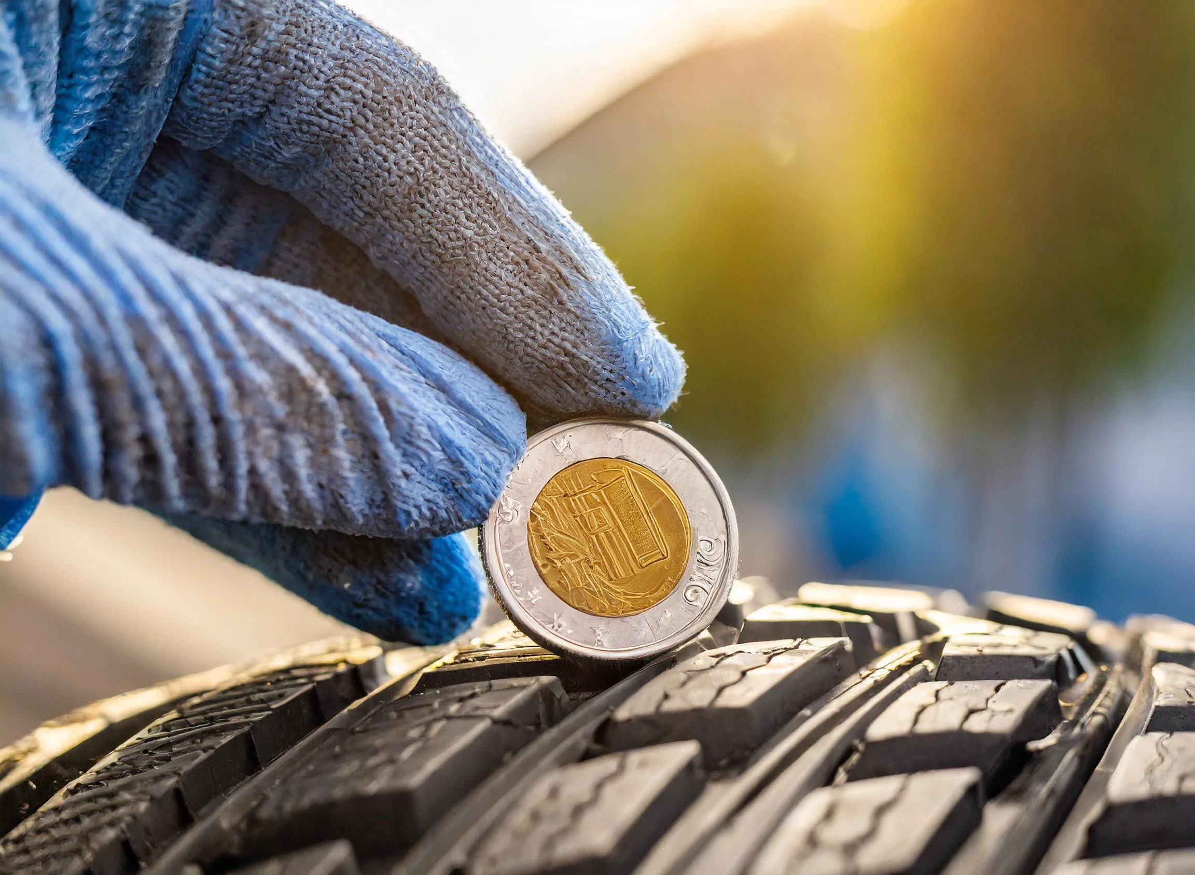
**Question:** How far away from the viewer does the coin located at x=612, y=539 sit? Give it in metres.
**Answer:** 0.119 m

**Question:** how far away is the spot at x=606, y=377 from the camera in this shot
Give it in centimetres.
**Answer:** 12.0 cm

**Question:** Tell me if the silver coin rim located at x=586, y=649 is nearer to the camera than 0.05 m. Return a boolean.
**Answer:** false

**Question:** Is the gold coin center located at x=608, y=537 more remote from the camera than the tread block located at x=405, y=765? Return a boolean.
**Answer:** true

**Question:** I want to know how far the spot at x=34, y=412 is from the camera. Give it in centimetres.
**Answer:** 8.0 cm

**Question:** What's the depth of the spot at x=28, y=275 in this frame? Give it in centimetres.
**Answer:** 8.1 cm

